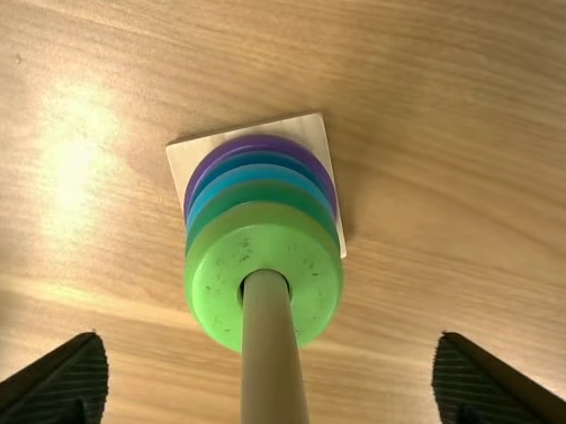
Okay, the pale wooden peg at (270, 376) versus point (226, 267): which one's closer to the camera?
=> The pale wooden peg at (270, 376).
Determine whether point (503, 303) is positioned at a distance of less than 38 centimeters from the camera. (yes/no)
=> Yes.
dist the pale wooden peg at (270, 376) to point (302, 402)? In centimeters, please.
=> 0.8 centimeters.
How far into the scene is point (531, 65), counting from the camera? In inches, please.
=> 9.6 inches.
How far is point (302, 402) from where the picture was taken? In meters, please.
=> 0.093 meters.
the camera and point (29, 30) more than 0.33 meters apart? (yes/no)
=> No.
